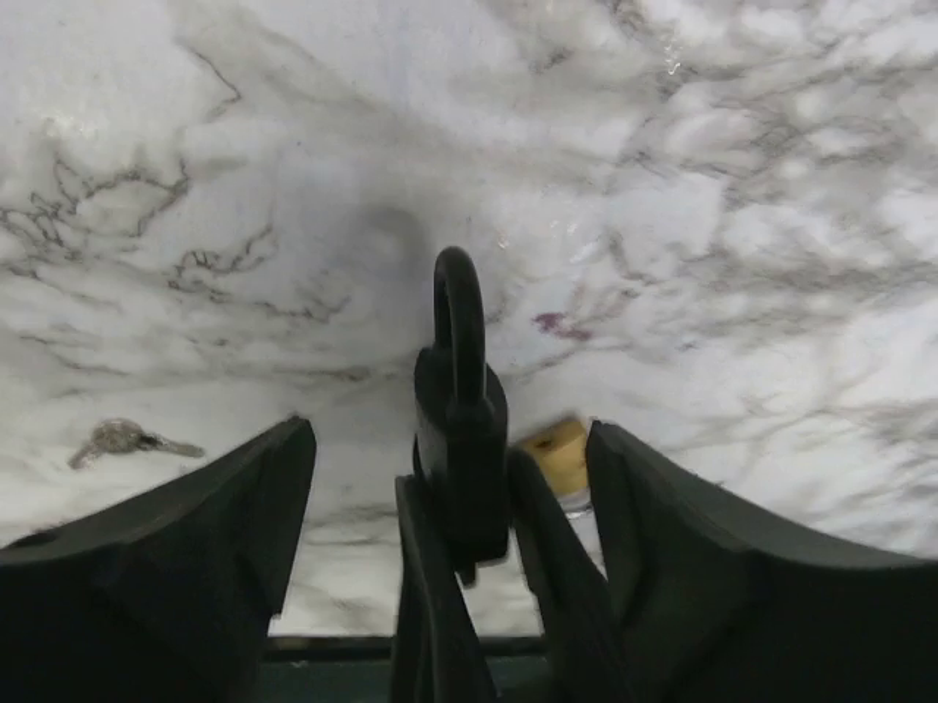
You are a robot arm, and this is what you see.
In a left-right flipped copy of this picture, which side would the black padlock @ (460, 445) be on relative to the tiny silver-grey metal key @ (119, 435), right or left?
Left
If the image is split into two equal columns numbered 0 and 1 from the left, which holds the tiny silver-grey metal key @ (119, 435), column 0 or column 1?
Column 0
